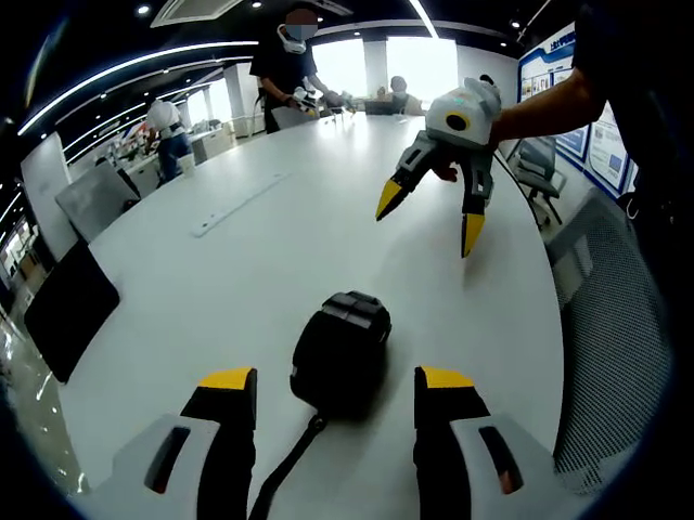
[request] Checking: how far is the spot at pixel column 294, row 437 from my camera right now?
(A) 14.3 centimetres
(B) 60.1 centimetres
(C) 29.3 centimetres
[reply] (A)
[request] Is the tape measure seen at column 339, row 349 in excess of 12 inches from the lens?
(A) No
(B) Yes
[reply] (A)
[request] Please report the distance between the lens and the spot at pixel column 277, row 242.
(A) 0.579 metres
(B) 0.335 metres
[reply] (B)
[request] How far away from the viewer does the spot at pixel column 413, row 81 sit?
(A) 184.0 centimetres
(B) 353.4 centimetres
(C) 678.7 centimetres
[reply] (B)
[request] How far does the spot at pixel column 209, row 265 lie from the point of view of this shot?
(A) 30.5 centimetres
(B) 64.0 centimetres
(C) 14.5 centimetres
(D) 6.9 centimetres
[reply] (A)
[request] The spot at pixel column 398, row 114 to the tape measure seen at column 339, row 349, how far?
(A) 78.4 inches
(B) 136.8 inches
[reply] (A)
